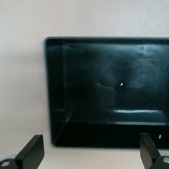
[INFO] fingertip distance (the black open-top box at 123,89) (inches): 11.1
